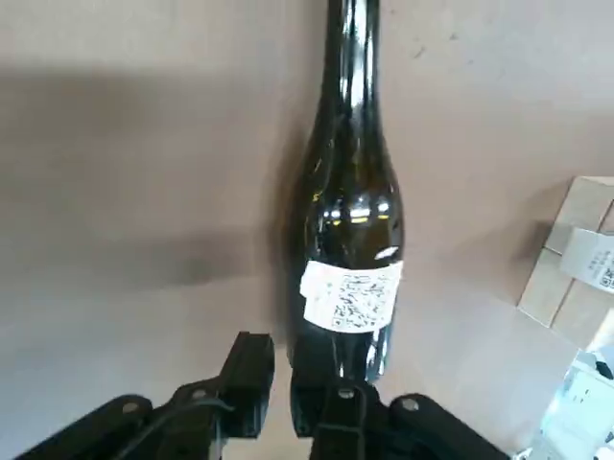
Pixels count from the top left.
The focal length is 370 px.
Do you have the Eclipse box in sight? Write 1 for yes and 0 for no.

0

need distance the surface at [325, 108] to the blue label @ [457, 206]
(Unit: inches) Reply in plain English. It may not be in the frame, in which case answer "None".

None

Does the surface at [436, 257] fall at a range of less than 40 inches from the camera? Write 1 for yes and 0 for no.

1

